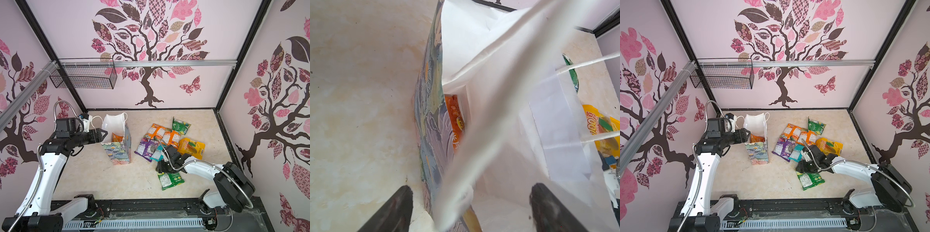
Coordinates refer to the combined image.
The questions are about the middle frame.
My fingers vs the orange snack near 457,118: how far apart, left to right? left 2.5 centimetres
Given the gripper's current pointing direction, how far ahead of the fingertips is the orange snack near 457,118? around 23.9 centimetres
